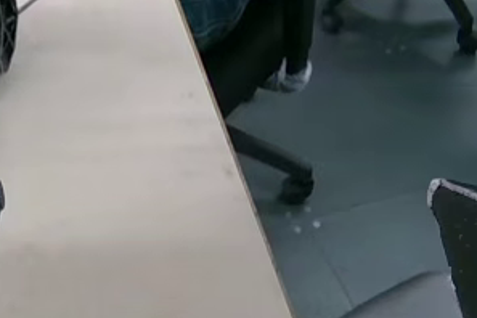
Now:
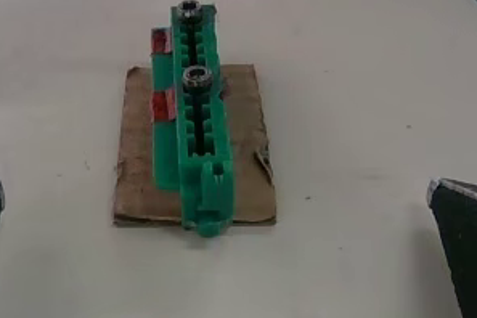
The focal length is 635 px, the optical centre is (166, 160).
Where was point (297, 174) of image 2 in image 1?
out of view
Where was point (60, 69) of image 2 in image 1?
out of view
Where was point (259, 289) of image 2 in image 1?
out of view
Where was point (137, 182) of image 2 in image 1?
out of view
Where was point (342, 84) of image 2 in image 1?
out of view
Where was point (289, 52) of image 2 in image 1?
out of view
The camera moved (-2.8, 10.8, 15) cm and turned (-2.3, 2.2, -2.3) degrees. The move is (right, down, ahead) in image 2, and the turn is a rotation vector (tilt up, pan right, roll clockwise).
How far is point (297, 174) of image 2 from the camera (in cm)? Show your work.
Match in image 1: out of view, so can't triangulate
Depth ~ 11.4 cm
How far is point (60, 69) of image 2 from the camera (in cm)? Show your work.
Match in image 1: out of view, so can't triangulate
Depth ~ 13.7 cm
